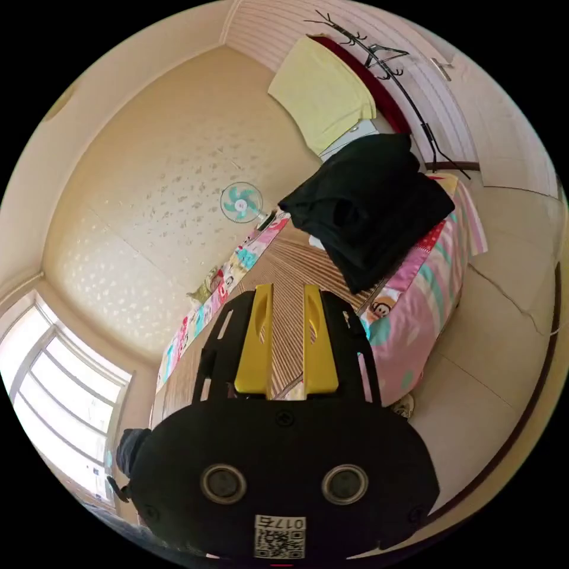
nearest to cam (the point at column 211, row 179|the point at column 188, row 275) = point at column 211, row 179
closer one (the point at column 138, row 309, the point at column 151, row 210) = point at column 151, row 210
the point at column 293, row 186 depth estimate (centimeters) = 136.6
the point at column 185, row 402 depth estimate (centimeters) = 57.1
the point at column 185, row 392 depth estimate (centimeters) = 63.3
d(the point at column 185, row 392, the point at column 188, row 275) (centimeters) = 109.2
